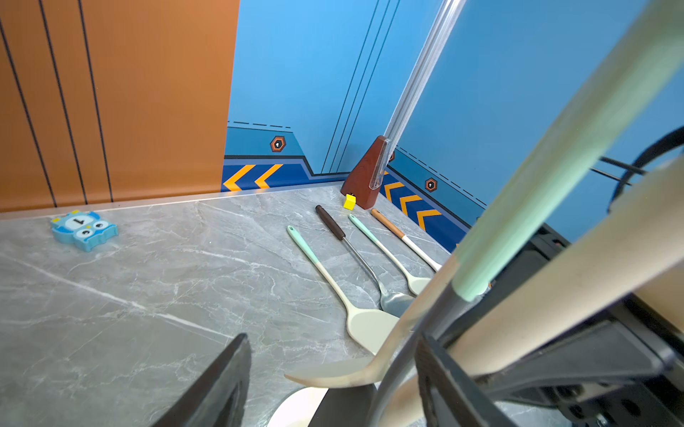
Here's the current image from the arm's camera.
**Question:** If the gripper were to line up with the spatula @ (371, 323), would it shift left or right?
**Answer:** Right.

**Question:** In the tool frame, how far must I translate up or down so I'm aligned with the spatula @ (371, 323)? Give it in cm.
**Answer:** 28.1 centimeters down.

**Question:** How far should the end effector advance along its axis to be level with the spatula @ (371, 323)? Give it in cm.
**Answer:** 23.7 centimeters.

